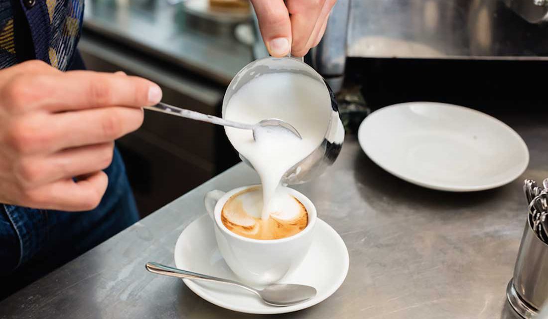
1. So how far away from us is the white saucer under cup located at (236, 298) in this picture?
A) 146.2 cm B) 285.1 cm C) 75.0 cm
C
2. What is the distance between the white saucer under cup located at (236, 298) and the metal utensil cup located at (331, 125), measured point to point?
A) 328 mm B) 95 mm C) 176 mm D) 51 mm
C
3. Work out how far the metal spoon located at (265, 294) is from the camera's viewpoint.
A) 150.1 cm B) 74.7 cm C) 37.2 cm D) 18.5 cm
B
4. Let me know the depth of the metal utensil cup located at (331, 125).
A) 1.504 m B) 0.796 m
B
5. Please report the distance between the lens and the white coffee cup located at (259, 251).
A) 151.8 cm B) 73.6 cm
B
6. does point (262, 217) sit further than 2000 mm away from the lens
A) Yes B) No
B
